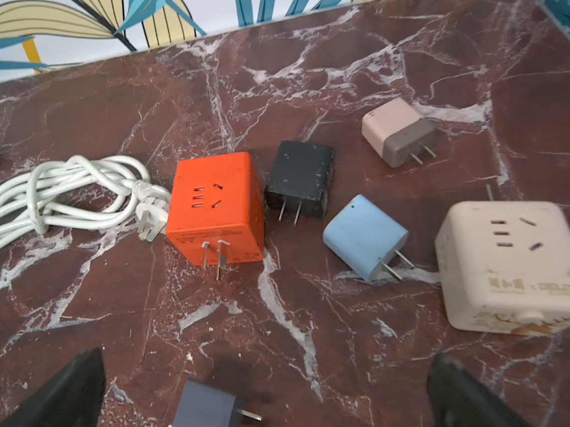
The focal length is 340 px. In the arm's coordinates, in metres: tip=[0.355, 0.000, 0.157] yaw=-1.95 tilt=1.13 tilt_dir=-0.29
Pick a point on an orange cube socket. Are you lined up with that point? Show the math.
Orange cube socket: pixel (215, 217)
Going straight down, the gripper lands at: (305, 418)
Offset right in the picture ≈ -0.047 m
Offset up in the picture ≈ 0.102 m
Picture right, in the arm's axes = (cos(yaw), sin(yaw)) = (cos(-1.95), sin(-1.95)) = (-0.370, -0.929)
Picture up, in the arm's axes = (-sin(yaw), cos(yaw)) = (0.929, -0.370)
Move = offset right × picture right + offset up × picture up = -0.047 × (-0.370, -0.929) + 0.102 × (0.929, -0.370) = (0.112, 0.006) m
Target = tip + move = (0.355, 0.000) + (0.112, 0.006) = (0.467, 0.006) m
Length of the move = √(0.112² + 0.006²) = 0.112 m
Lined up (within 0.02 m)? 0.112 ≥ 0.02, so no
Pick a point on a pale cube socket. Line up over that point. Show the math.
Pale cube socket: pixel (398, 130)
Going straight down, the gripper lands at: (305, 418)
Offset right in the picture ≈ 0.094 m
Offset up in the picture ≈ 0.181 m
Picture right, in the arm's axes = (cos(yaw), sin(yaw)) = (cos(-1.95), sin(-1.95)) = (-0.370, -0.929)
Picture up, in the arm's axes = (-sin(yaw), cos(yaw)) = (0.929, -0.370)
Move = offset right × picture right + offset up × picture up = 0.094 × (-0.370, -0.929) + 0.181 × (0.929, -0.370) = (0.133, -0.154) m
Target = tip + move = (0.355, 0.000) + (0.133, -0.154) = (0.488, -0.154) m
Length of the move = √(0.133² + (-0.154)²) = 0.203 m
Lined up to begin with (within 0.02 m)? 0.203 ≥ 0.02, so no
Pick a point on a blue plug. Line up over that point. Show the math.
Blue plug: pixel (365, 236)
Going straight down, the gripper lands at: (305, 418)
Offset right in the picture ≈ 0.051 m
Offset up in the picture ≈ 0.096 m
Picture right, in the arm's axes = (cos(yaw), sin(yaw)) = (cos(-1.95), sin(-1.95)) = (-0.370, -0.929)
Picture up, in the arm's axes = (-sin(yaw), cos(yaw)) = (0.929, -0.370)
Move = offset right × picture right + offset up × picture up = 0.051 × (-0.370, -0.929) + 0.096 × (0.929, -0.370) = (0.070, -0.083) m
Target = tip + move = (0.355, 0.000) + (0.070, -0.083) = (0.425, -0.083) m
Length of the move = √(0.070² + (-0.083)²) = 0.109 m
Lined up to begin with (within 0.02 m)? 0.109 ≥ 0.02, so no
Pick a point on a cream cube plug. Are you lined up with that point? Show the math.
Cream cube plug: pixel (517, 285)
Going straight down, the gripper lands at: (305, 418)
Offset right in the picture ≈ 0.117 m
Offset up in the picture ≈ 0.047 m
Picture right, in the arm's axes = (cos(yaw), sin(yaw)) = (cos(-1.95), sin(-1.95)) = (-0.370, -0.929)
Picture up, in the arm's axes = (-sin(yaw), cos(yaw)) = (0.929, -0.370)
Move = offset right × picture right + offset up × picture up = 0.117 × (-0.370, -0.929) + 0.047 × (0.929, -0.370) = (0.000, -0.126) m
Target = tip + move = (0.355, 0.000) + (0.000, -0.126) = (0.355, -0.126) m
Length of the move = √(0.000² + (-0.126)²) = 0.126 m
Lined up (within 0.02 m)? 0.126 ≥ 0.02, so no
